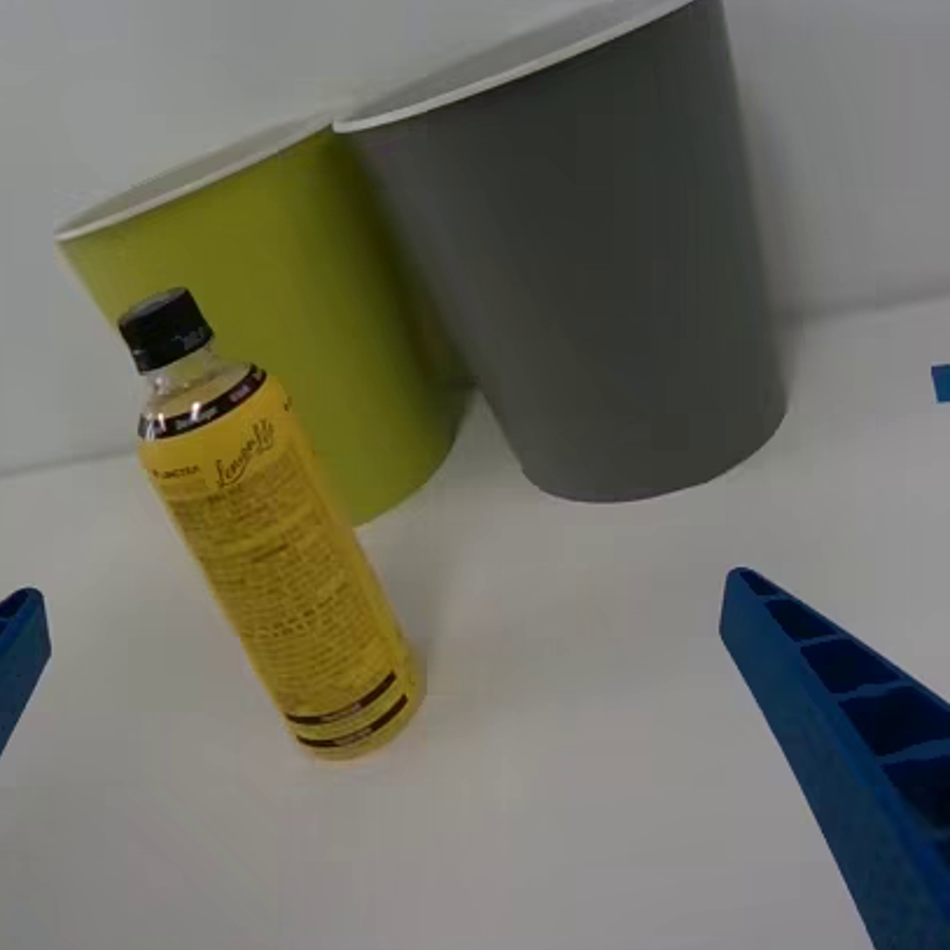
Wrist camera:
the yellow bottle at 271,547 width across: 2.3 inches
the yellow bottle at 271,547 tip-to-tip length: 8.2 inches
the gray bin at 603,269 range from camera: 16.5 inches
the yellow bottle at 271,547 depth (from camera): 13.8 inches
